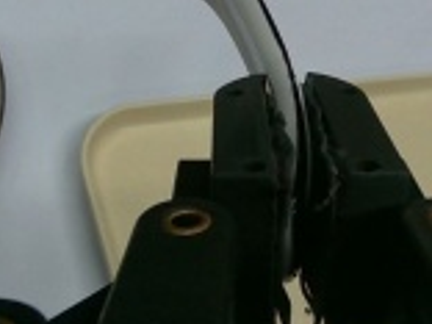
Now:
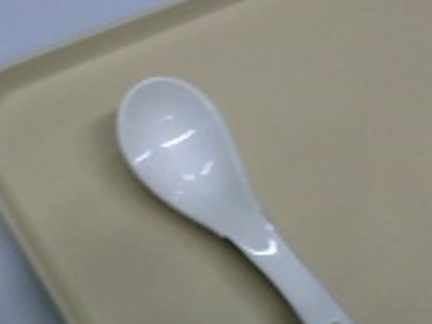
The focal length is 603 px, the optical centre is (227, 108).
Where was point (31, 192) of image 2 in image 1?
[121, 214]
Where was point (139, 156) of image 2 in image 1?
hidden
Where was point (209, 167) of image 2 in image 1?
hidden
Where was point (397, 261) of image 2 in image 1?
out of view
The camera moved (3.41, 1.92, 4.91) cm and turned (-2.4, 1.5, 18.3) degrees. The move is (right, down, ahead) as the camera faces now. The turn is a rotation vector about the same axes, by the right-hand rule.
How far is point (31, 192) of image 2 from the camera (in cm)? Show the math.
Match in image 1: (121, 214)
Lens distortion: small
Corrected for the turn = (121, 214) rotated by (2.4, -1.5, -18.3) degrees = (140, 219)
Parallax in x = 140 − 31 = 109 px
Pixels from centre = 140 − 227 = -87 px
Depth = (focal length × move right − pixels from centre × move ahead) ÷ parallax = (603 × 3.41 − (-87) × 4.91) ÷ 109 = (2056.23 − (-427.17)) ÷ 109 = 2483.4 ÷ 109 = 22.8 cm
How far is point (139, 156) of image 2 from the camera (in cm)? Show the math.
Match in image 1: hidden, so can't triangulate
Depth ≈ 22.7 cm
